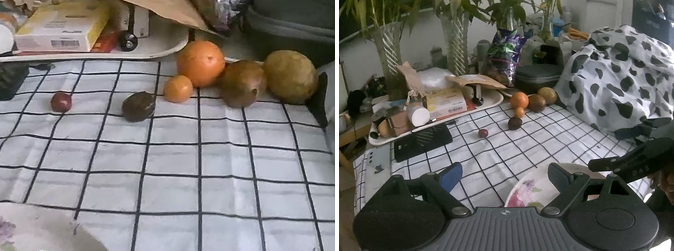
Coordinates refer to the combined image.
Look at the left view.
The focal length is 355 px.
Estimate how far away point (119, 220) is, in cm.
26.0
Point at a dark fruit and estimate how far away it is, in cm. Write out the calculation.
Location: (138, 106)
Edge pixels: (121, 106), (155, 106)
Span in the image = 155 − 121 = 34 px
Real span ≈ 3.3 cm
Distance from the camera = focal length × real span ÷ span in the image = 355 × 3.3 ÷ 34 = 34.5 cm
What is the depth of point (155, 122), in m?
0.34
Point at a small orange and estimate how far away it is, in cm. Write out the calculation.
Location: (178, 88)
Edge pixels: (163, 89), (193, 89)
Span in the image = 193 − 163 = 30 px
Real span ≈ 3.1 cm
Distance from the camera = focal length × real span ÷ span in the image = 355 × 3.1 ÷ 30 = 36.7 cm
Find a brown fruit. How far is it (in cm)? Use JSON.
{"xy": [242, 83], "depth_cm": 34.1}
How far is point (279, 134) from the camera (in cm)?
33.1
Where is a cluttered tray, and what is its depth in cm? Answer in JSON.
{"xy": [162, 49], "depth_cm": 43.8}
